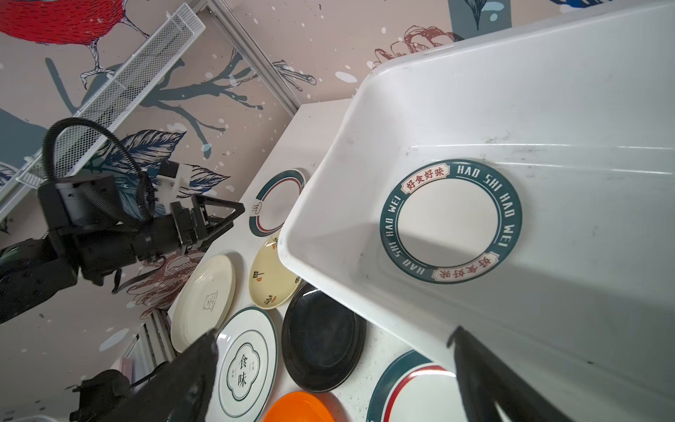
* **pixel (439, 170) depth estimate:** 0.370 m
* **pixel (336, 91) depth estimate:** 0.690 m
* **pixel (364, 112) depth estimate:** 0.356 m
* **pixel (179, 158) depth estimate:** 0.652 m
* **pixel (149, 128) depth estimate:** 0.595 m
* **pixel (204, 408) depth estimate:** 0.084 m
